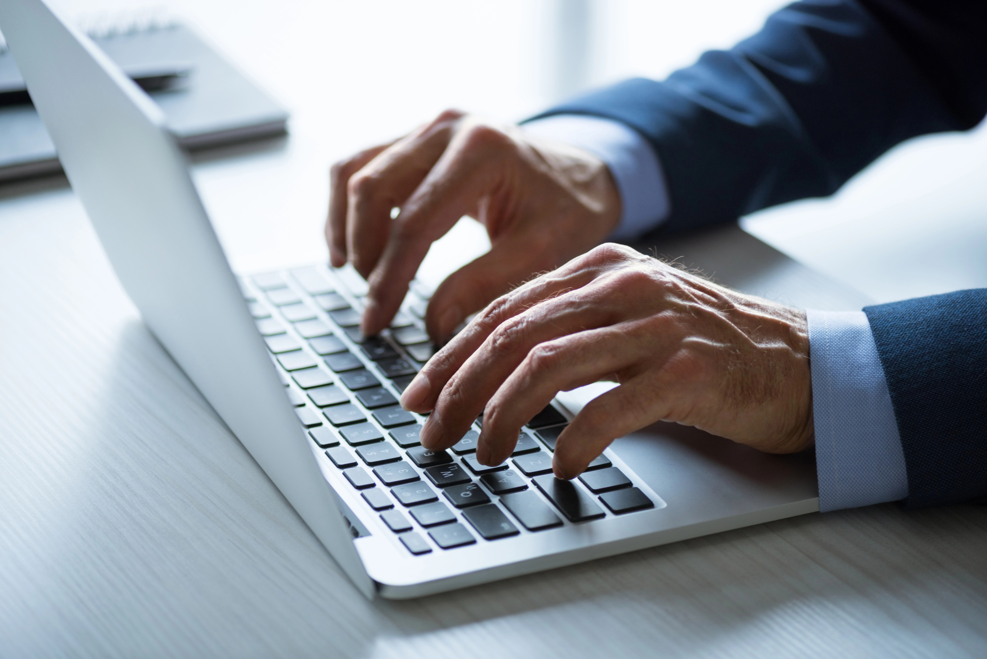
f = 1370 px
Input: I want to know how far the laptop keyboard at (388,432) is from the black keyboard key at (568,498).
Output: 9.5 centimeters
